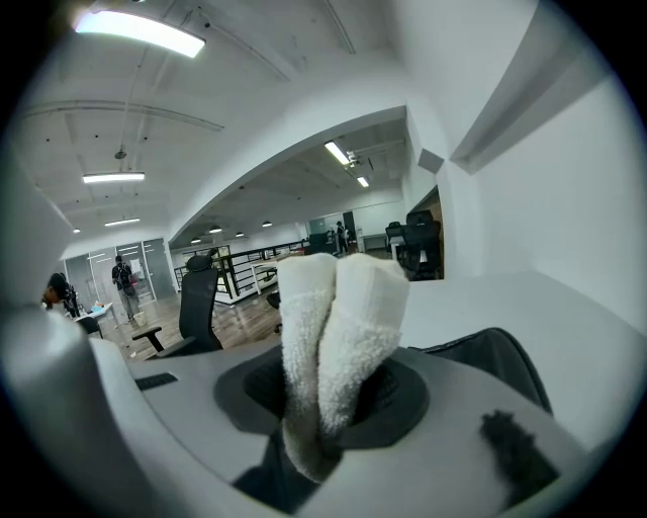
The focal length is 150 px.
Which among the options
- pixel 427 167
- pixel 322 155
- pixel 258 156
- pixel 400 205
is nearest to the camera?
pixel 427 167

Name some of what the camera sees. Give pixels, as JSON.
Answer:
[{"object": "backpack", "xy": [495, 365]}, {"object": "cloth", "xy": [339, 325]}]

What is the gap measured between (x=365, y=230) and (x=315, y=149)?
3.19 metres

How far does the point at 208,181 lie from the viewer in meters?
2.43

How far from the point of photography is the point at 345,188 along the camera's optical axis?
207.08 inches

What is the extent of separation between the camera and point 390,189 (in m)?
4.92

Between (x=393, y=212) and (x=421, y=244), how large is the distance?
378.3 centimetres

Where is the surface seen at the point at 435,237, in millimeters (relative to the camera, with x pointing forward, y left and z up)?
(1650, -1369, 282)

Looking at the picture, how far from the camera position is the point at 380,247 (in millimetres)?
5544

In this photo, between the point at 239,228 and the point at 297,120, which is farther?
the point at 239,228

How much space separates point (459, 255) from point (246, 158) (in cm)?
281.7

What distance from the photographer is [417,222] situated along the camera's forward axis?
170.7cm

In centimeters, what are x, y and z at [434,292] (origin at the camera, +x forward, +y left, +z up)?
(48.0, -39.6, -12.0)

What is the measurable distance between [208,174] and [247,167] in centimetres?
135.4

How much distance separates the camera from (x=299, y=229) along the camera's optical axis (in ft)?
17.39

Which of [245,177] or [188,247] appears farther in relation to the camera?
[188,247]

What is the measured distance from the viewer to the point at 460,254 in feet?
3.15

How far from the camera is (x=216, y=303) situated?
3.15m
